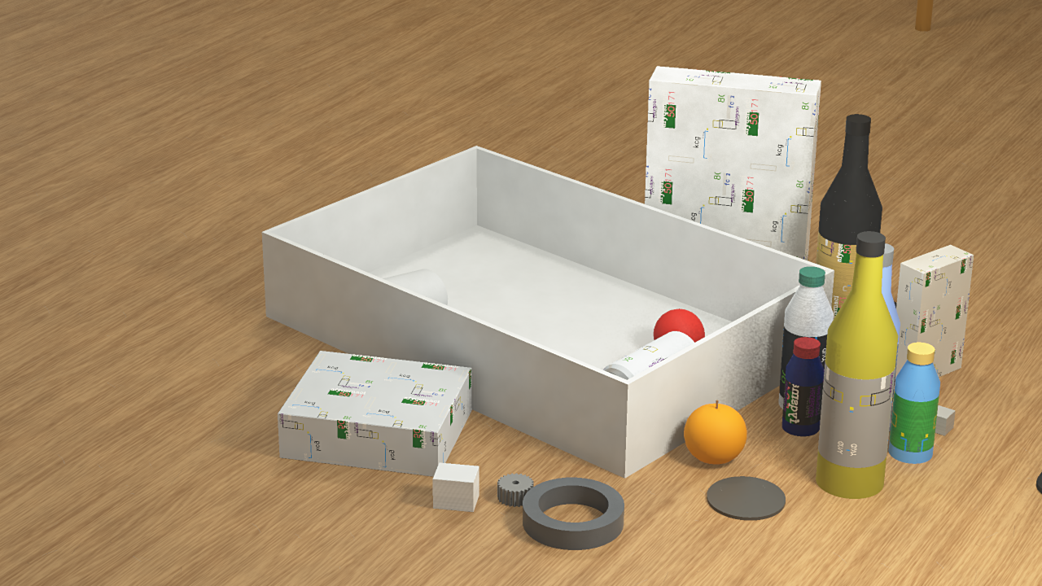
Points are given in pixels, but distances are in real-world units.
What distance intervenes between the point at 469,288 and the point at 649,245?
0.246m

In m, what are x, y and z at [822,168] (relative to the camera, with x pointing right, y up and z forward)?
(0.458, 0.190, 3.179)

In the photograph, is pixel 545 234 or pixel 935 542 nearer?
pixel 935 542

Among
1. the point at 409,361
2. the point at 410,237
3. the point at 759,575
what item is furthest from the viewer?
the point at 410,237

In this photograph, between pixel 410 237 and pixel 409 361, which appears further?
pixel 410 237

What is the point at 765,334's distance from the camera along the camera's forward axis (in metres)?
2.493

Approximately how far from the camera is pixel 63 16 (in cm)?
379.8

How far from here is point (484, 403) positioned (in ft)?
8.121

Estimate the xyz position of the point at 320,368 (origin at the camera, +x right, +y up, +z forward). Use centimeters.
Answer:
(-23.6, -8.8, 246.1)

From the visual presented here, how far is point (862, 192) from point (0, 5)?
1.938 metres

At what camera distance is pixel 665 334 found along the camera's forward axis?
2.574 meters

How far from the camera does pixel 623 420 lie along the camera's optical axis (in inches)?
91.55

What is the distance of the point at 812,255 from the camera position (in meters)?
2.896

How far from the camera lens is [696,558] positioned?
220.8cm

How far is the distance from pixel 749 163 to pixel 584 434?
0.514 meters

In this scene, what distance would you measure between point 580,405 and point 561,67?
1315 mm

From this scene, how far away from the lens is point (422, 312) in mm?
2499
